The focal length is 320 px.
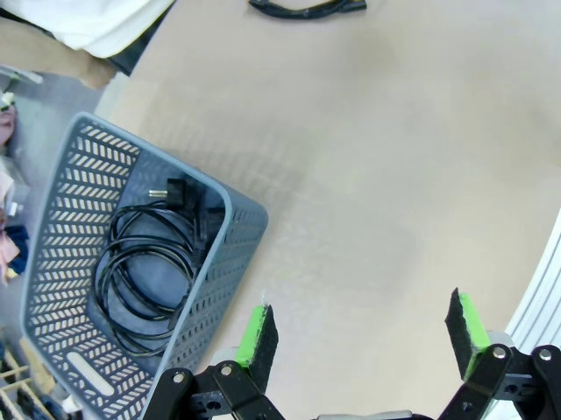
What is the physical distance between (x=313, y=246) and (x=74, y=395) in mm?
338

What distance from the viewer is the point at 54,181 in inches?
11.31

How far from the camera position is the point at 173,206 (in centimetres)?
34.4

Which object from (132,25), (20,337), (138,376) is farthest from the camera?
(20,337)

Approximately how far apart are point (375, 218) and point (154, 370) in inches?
13.85

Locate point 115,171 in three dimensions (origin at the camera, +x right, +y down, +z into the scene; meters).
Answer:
(-0.212, -0.056, 0.367)

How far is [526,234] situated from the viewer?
0.278m

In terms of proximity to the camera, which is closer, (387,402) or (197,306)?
(197,306)

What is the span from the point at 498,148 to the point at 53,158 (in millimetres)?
2275

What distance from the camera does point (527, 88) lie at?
275mm

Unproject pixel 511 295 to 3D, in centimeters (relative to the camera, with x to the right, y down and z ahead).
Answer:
(25.7, 9.0, 28.0)

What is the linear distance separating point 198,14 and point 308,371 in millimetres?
499

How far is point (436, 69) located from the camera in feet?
1.006

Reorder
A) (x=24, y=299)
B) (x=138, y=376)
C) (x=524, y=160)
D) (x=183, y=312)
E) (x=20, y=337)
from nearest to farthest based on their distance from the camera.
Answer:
(x=183, y=312) → (x=524, y=160) → (x=24, y=299) → (x=138, y=376) → (x=20, y=337)

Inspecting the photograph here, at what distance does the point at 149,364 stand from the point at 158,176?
260mm

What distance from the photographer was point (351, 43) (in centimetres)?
33.2

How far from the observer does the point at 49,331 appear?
1.100ft

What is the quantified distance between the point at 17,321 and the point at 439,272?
2.980m

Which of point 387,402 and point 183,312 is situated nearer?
point 183,312

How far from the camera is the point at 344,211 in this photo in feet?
1.087

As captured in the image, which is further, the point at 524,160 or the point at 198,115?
the point at 198,115

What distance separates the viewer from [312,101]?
13.50 inches

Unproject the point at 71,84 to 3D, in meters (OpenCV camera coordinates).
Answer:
(-1.419, -0.886, 1.692)
